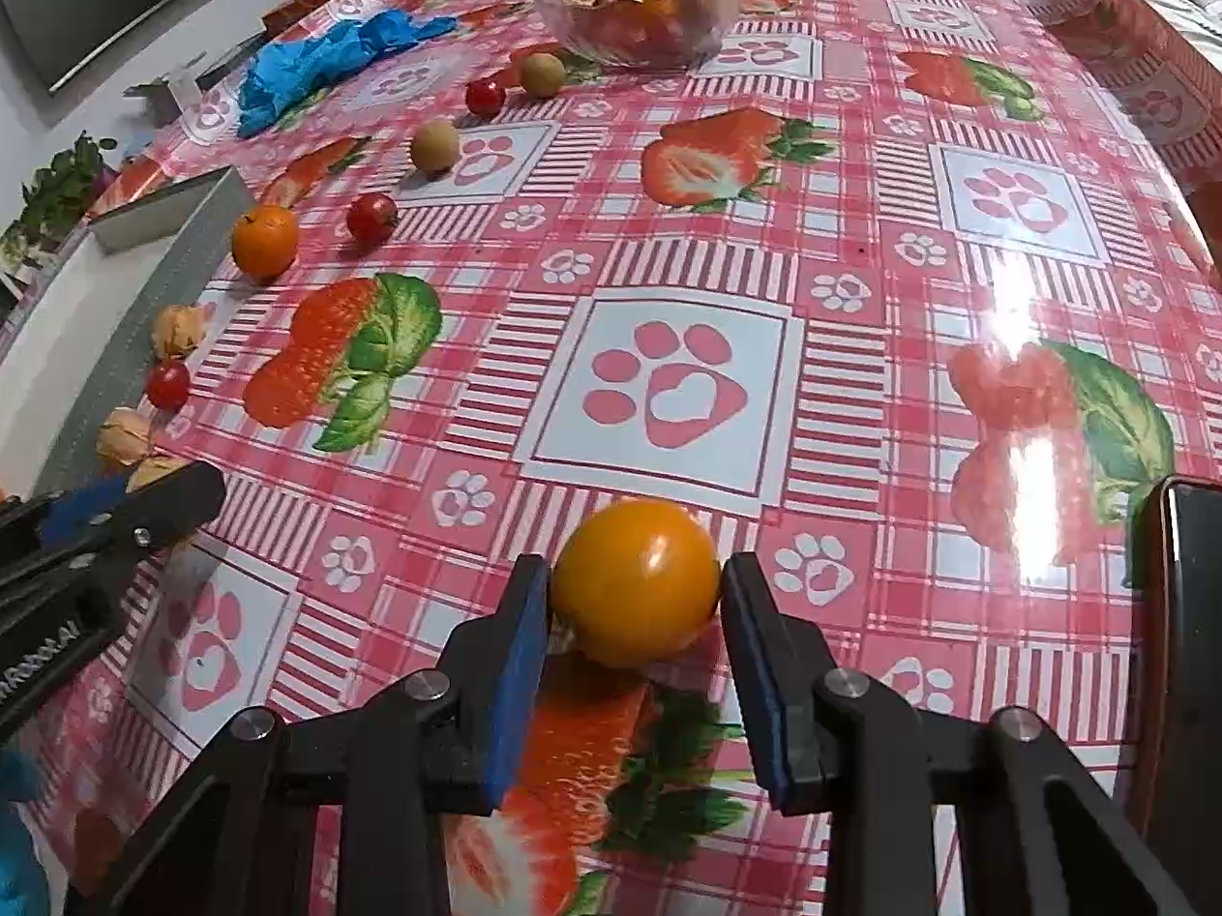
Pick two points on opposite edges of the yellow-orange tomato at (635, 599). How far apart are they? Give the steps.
True span ≈ 3.6 cm
Endpoints: (635, 498), (635, 669)
Apparent span = 669 - 498 = 171 px
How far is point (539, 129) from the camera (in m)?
0.274
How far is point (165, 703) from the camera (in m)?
0.137
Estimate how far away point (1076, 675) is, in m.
0.108
